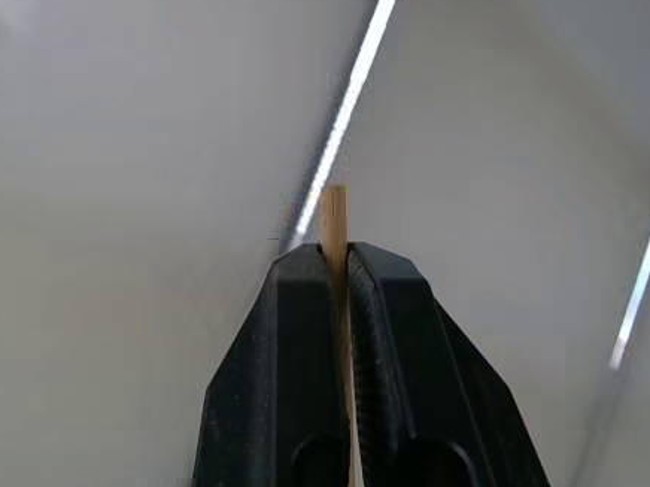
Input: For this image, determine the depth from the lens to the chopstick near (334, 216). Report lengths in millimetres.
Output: 107
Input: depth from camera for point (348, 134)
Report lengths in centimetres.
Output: 83.4
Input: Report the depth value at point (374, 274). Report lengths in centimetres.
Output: 8.2
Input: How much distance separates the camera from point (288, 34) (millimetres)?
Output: 771
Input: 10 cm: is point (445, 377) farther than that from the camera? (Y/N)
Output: N.
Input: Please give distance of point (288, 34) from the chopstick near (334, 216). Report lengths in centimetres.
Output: 72.1
